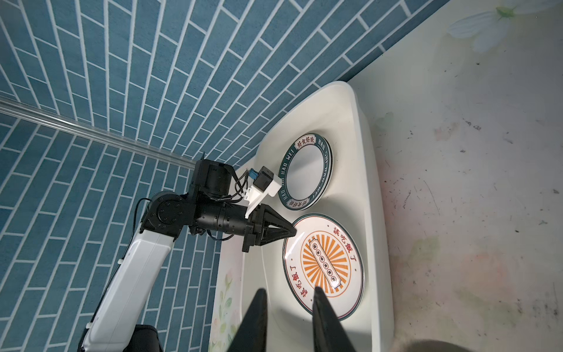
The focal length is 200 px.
depth from camera for the surface at (486,110)
Reply in plain English.
Roughly 10.4 inches.
How far does the surface at (261,46) lie from the point of view of this shot? Reply in plain English.
Estimated at 17.0 inches.
Next: the green-rimmed plate at (304,172) or the binned sunburst plate at (324,266), which is closer to the camera? Reply in plain English.
The binned sunburst plate is nearer the lens.
How much farther off is the surface at (136,173) than the surface at (303,242)? Reply in plain English.
About 12.8 inches further away.
Range to the surface at (457,337)? Reply in plain English.
9.2 inches.
